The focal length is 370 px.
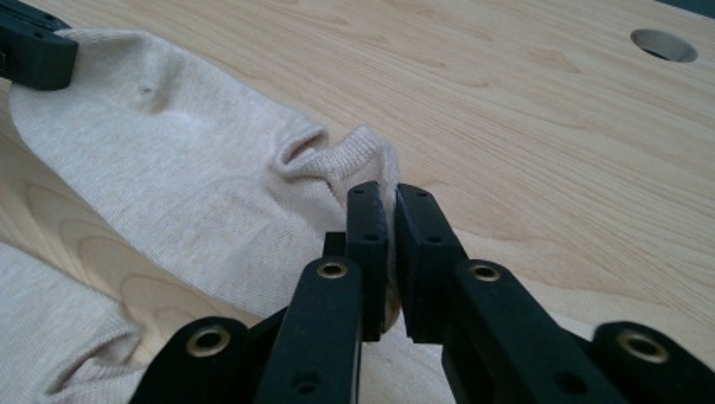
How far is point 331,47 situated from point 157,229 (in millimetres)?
191

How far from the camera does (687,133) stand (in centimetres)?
23.0

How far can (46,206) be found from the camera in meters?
0.165

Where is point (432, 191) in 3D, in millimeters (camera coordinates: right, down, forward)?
(38, -5, 186)

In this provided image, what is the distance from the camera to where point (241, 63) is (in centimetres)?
23.9

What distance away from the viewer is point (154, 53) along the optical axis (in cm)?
15.5

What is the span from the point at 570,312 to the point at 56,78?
22.9 cm

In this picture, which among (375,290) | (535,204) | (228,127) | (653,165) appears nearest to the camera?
(375,290)

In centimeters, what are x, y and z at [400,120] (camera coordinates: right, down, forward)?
(2.6, -4.8, 21.7)

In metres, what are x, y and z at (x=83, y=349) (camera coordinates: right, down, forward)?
(-0.092, 0.050, 0.122)

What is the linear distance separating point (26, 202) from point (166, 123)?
0.256ft

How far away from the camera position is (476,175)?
19.5 cm

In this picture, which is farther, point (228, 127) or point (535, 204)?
point (535, 204)

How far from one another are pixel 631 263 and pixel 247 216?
0.567 ft

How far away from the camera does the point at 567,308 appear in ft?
0.503

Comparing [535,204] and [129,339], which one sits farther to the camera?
[535,204]

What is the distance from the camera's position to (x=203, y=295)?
0.146m

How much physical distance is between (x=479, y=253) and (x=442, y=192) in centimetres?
3.6

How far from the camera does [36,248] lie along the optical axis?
0.501 feet

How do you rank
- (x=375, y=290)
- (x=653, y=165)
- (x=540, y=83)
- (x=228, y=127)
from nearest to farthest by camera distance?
(x=375, y=290), (x=228, y=127), (x=653, y=165), (x=540, y=83)

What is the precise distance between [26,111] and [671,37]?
0.436 m

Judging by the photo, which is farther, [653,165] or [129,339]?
[653,165]

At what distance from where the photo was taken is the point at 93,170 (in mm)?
130
